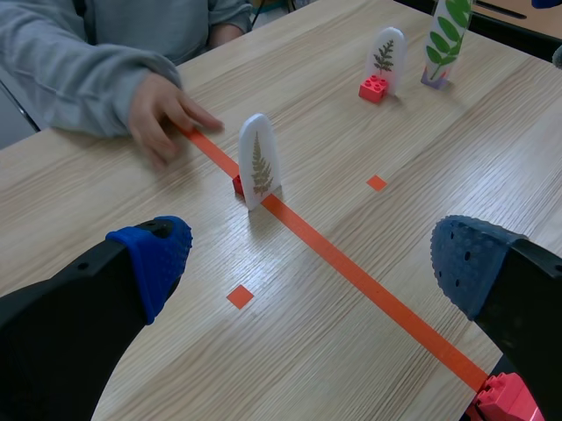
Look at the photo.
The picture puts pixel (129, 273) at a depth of 9cm.
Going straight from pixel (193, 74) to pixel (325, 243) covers 37cm.
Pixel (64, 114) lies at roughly 46cm from the camera.
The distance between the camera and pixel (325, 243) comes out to 38cm.
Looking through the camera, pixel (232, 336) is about 33cm away.
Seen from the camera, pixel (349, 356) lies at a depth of 32cm.
